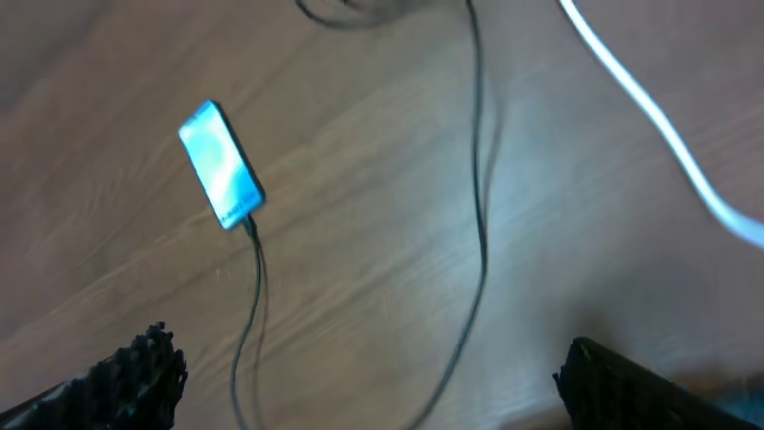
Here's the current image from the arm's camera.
What advance is still needed to bring the fingertips level with the phone @ x=232, y=186 in cm? No need to be exact.
38 centimeters
You're trying to reach the phone @ x=232, y=186. Move left or right?
left
